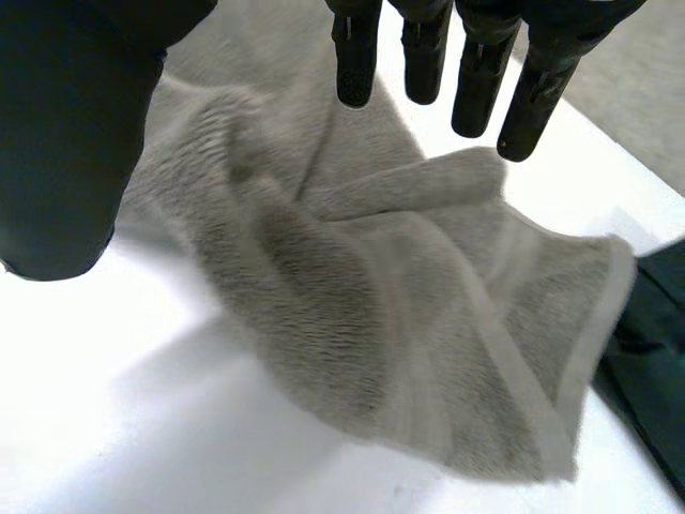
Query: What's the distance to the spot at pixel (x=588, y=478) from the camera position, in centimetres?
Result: 23.7
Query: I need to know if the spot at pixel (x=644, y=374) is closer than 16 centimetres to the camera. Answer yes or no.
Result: no
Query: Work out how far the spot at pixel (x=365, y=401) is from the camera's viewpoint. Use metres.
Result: 0.213
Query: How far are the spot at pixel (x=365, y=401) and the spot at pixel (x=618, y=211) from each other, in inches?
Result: 15.4
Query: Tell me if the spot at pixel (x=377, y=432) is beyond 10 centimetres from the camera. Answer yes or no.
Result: yes
